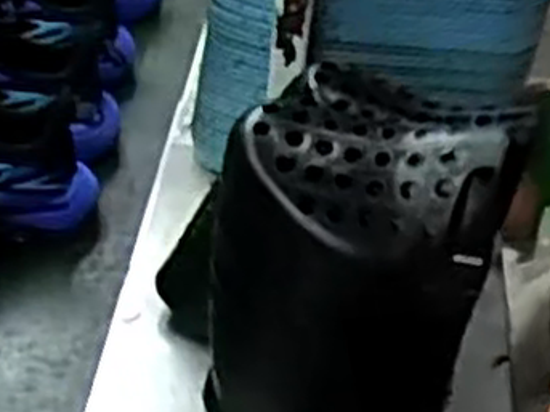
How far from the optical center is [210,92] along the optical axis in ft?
2.779

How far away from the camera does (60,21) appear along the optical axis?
0.964 metres

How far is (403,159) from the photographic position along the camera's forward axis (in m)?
0.514

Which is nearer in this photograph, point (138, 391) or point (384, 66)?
point (138, 391)

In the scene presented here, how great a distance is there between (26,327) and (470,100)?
1.104 feet

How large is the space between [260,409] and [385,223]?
0.152 meters

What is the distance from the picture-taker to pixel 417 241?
511mm

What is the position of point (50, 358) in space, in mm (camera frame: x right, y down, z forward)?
(-139, 94, 722)

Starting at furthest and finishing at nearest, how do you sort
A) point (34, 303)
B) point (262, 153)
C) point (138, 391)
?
point (34, 303), point (138, 391), point (262, 153)

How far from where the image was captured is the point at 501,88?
0.814 metres

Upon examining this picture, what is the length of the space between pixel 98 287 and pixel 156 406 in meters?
0.144

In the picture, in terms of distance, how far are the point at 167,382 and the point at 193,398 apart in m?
0.018

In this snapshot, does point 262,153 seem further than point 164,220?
No

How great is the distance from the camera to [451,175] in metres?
0.506

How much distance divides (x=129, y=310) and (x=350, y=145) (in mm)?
262

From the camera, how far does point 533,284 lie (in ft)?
3.321

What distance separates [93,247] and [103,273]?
2.9cm

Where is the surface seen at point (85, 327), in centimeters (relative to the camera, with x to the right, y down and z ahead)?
(-12.2, 7.8, 75.1)

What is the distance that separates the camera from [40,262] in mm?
813

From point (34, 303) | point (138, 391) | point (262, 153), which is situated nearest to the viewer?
point (262, 153)

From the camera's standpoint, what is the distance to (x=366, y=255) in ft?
1.684

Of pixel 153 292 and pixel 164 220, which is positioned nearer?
pixel 153 292

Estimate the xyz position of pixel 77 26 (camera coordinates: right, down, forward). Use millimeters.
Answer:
(-162, -147, 971)
